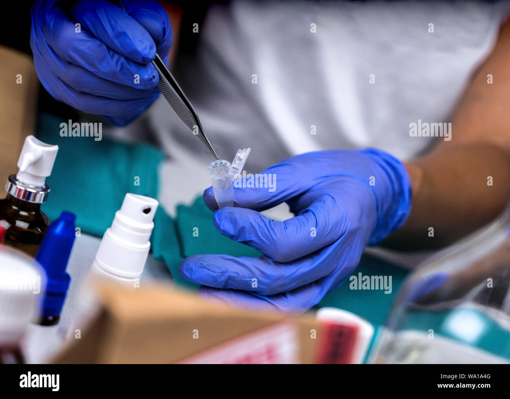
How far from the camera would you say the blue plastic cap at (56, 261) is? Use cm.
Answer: 24.6 cm
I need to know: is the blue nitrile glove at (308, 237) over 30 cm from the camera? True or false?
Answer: true
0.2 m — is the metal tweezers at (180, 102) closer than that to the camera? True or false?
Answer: false
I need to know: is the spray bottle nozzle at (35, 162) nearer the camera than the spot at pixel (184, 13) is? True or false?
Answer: true
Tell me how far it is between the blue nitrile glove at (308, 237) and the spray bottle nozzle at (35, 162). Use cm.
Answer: 14.8 cm
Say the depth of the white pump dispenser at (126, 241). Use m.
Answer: 0.276 m
